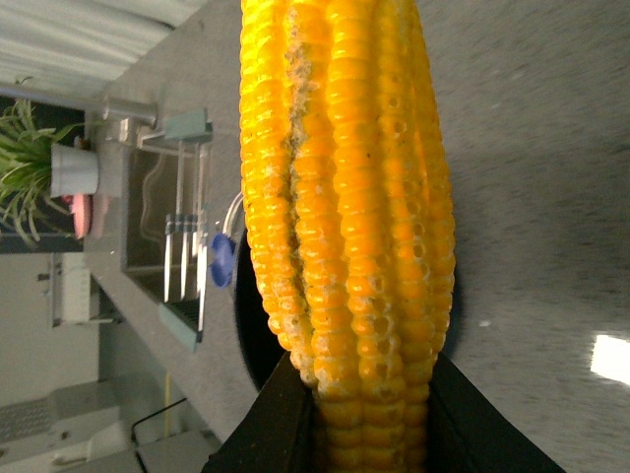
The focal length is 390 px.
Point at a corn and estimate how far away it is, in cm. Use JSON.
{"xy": [346, 187], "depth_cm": 6.9}
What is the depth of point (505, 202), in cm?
23.3
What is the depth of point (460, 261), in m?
0.257
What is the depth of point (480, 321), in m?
0.247
